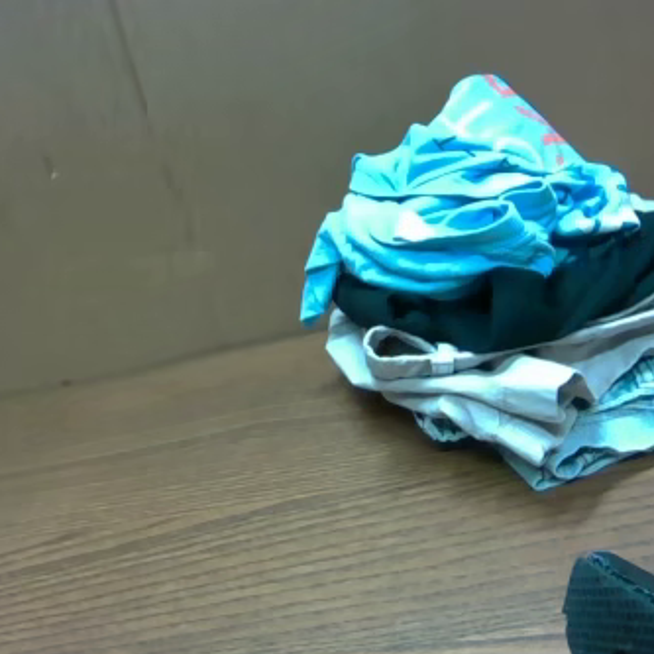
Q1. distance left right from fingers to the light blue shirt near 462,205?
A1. right: 11.8 cm

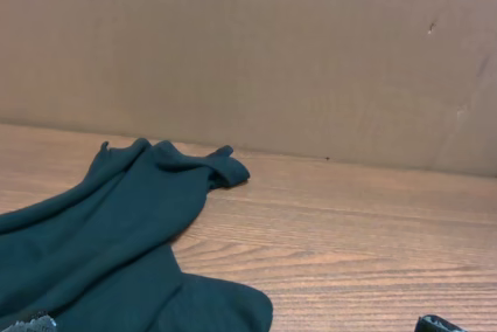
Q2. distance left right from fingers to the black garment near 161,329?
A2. left: 5.5 cm

